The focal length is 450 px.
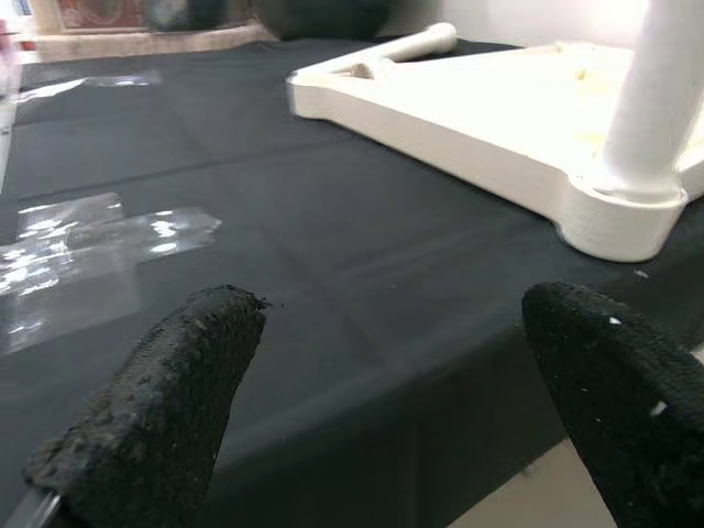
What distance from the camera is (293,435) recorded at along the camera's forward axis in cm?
15.3

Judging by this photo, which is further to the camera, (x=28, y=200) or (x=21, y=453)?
(x=28, y=200)

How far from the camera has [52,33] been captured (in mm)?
874

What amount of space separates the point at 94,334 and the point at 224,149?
8.66 inches

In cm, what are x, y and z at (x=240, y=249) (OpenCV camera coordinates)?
(-6.2, -0.8, 24.5)

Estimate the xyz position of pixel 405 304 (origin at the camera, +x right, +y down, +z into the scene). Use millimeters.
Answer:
(23, 18, 208)

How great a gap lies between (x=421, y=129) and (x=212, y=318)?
29.1 cm

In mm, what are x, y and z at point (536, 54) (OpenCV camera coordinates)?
(227, -263, 557)

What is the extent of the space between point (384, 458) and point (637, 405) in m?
0.123

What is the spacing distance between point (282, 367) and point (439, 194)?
0.594ft

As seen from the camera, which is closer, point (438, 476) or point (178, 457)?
point (178, 457)

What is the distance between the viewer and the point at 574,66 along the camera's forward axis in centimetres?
55.7

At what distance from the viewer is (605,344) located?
73 millimetres

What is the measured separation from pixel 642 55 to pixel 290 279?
19.2 cm

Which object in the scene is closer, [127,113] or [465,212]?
[465,212]

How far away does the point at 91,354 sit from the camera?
0.178 m

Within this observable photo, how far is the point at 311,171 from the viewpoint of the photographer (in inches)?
13.25

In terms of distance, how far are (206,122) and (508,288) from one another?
1.084ft

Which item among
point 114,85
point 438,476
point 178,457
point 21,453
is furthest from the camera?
point 114,85

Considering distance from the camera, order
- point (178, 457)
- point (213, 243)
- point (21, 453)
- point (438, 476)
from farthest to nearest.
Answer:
1. point (213, 243)
2. point (438, 476)
3. point (21, 453)
4. point (178, 457)

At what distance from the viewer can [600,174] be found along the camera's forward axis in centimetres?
23.0

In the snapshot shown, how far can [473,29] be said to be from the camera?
2.754 feet

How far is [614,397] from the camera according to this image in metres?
0.070
